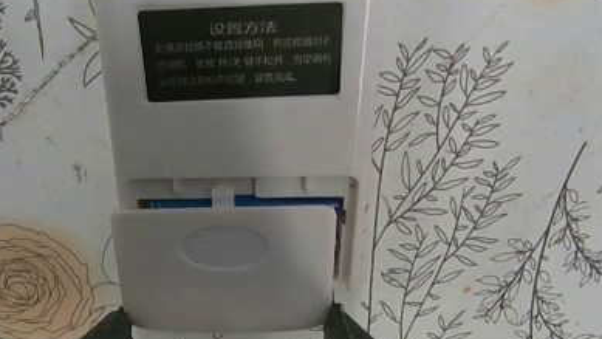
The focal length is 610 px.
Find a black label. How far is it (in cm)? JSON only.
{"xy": [232, 51], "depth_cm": 11.1}
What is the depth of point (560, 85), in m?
0.134
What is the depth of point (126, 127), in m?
0.118
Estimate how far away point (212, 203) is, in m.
0.130
